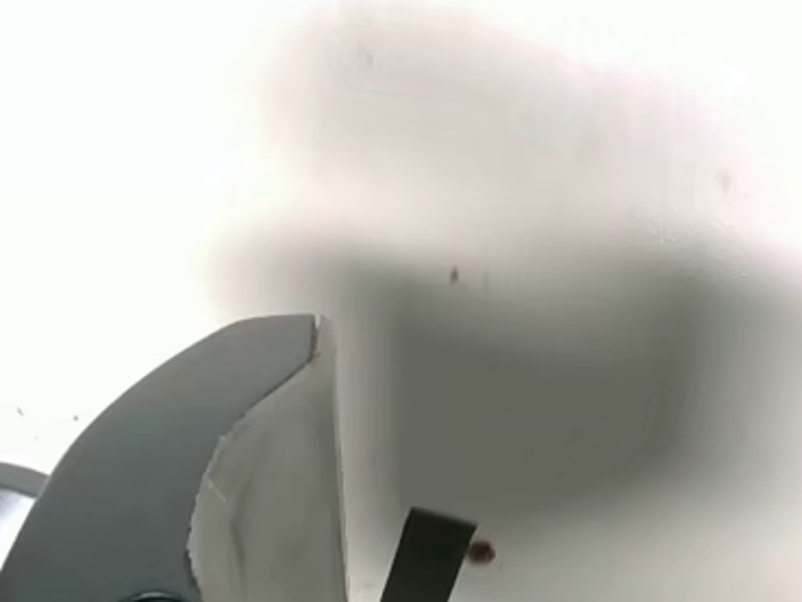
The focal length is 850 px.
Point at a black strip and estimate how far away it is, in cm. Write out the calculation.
Location: (433, 544)
Edge pixels: (388, 582), (448, 601)
Size in the image = √((448 − 388)² + (601 − 582)²) = 63 px
Real size ≈ 2.0 cm
Depth = focal length × real size / size in the image = 850 × 2.0 / 63 = 27.0 cm
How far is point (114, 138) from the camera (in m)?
0.204
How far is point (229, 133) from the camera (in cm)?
20.0
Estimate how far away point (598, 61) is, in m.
0.182
